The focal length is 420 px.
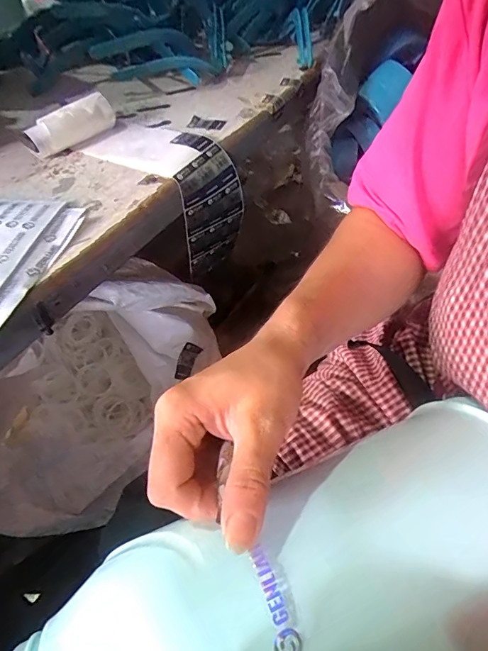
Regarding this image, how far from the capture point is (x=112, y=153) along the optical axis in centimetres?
57.9

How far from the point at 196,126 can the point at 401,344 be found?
45.5 centimetres

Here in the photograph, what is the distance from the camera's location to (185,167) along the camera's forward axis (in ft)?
1.770

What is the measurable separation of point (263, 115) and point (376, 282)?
449 millimetres

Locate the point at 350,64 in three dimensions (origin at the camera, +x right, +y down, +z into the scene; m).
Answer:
(0.196, -0.479, 0.765)

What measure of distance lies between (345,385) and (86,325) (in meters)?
0.541

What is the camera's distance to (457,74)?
0.245m

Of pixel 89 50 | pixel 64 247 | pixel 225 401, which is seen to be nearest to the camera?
pixel 225 401

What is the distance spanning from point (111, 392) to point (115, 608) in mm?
527

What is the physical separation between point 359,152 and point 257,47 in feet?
0.946

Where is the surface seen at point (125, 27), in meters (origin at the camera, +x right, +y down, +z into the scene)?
(-0.206, -0.518, 0.725)

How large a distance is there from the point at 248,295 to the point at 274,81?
46.4 centimetres

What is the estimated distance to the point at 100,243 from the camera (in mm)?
450

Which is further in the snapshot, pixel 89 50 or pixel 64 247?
pixel 89 50

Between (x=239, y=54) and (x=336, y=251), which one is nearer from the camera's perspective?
(x=336, y=251)

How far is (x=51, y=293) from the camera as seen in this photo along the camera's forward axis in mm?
414

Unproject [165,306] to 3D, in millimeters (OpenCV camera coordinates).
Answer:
(-122, -29, 651)

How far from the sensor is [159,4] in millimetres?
800

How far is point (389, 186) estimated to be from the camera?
332mm

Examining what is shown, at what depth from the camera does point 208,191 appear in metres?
0.574

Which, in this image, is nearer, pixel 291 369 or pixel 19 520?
pixel 291 369

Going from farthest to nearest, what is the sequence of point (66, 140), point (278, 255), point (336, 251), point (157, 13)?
point (278, 255)
point (157, 13)
point (66, 140)
point (336, 251)

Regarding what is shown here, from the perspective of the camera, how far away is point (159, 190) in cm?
51.1
